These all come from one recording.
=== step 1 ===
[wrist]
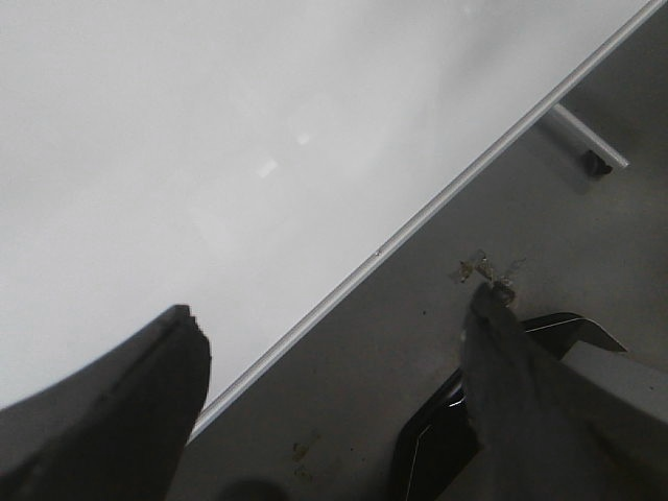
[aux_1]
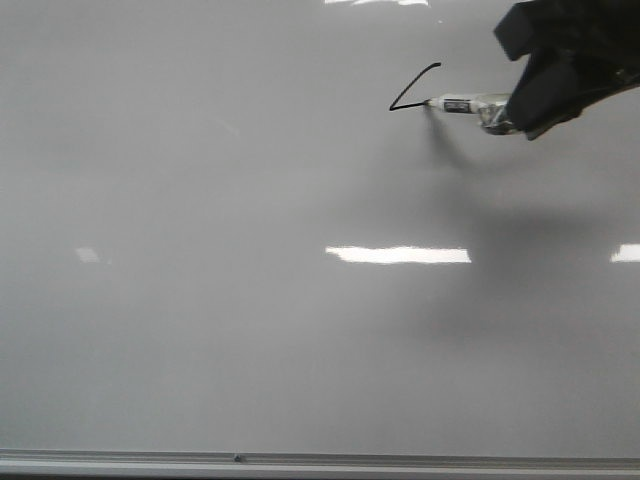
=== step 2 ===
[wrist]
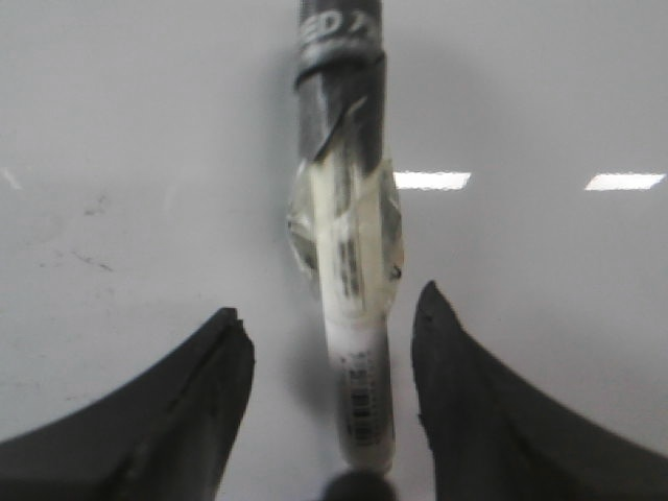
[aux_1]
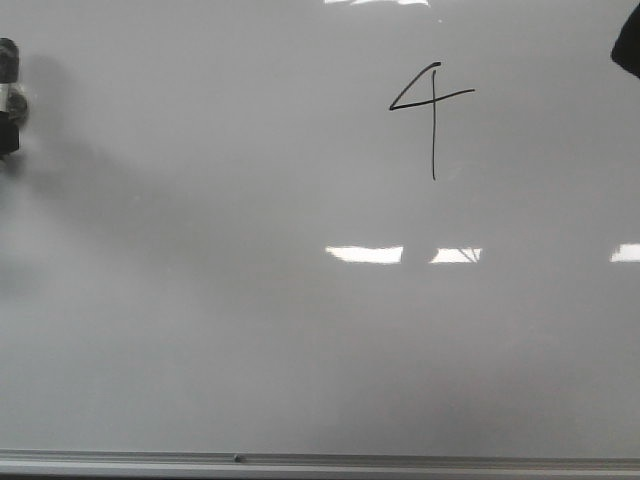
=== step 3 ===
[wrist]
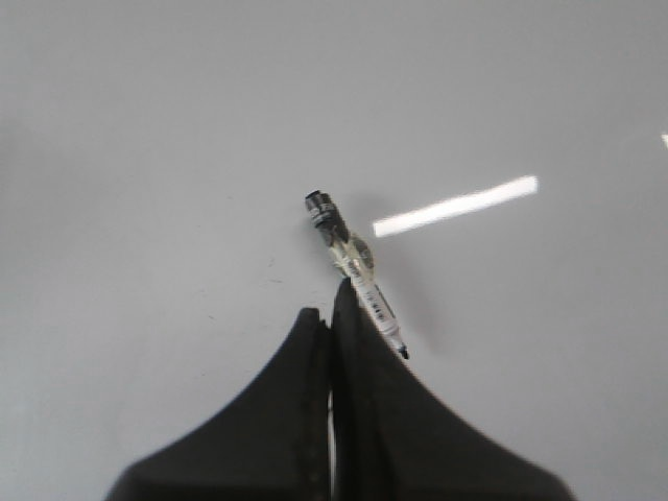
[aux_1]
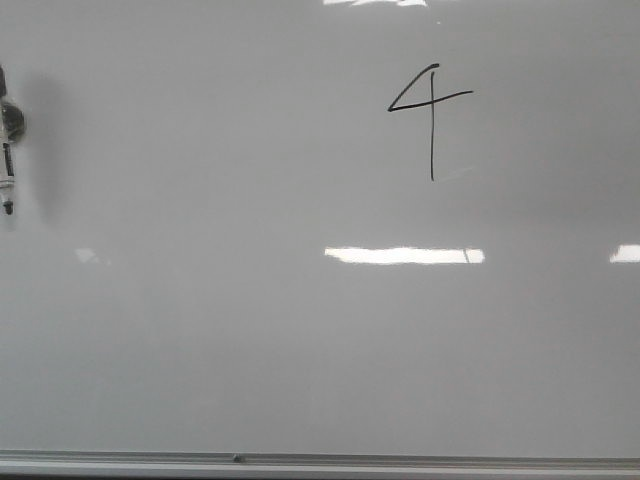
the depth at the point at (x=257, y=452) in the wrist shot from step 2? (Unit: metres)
0.141 meters
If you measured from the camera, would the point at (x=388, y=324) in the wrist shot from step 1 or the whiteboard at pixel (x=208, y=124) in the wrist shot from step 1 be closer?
the whiteboard at pixel (x=208, y=124) in the wrist shot from step 1
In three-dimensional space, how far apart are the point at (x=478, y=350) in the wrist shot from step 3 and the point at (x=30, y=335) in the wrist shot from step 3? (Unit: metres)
0.340 meters
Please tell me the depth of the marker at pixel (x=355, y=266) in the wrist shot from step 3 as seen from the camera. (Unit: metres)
0.367 meters
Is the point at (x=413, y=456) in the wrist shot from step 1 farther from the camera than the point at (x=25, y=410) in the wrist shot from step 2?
yes
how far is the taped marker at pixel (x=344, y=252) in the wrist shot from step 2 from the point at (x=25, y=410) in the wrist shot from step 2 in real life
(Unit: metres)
0.093 meters
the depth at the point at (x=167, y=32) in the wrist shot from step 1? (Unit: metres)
0.283 meters
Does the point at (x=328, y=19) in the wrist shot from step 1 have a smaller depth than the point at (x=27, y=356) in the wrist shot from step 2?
no
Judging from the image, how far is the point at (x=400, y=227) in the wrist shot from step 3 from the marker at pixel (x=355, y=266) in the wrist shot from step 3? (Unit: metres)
0.053 meters
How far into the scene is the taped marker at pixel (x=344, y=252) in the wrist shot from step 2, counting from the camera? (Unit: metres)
0.108 meters
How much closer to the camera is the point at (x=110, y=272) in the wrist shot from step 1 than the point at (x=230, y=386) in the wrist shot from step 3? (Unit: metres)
0.060 meters
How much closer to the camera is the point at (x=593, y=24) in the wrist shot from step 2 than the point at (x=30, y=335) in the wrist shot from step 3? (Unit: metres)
0.242 meters
